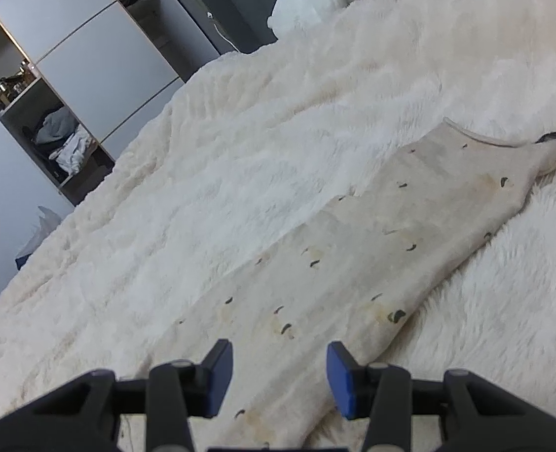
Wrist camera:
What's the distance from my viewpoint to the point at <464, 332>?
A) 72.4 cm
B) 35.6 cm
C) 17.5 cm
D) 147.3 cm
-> C
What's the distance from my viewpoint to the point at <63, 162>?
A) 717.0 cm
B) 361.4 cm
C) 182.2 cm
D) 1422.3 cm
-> C
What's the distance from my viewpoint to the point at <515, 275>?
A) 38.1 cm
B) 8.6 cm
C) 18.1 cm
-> C
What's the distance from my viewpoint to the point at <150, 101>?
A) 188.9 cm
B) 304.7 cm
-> A
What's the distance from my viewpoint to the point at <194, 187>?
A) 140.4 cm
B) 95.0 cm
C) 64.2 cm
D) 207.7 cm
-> C
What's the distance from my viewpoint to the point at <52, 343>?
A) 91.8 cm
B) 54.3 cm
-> B
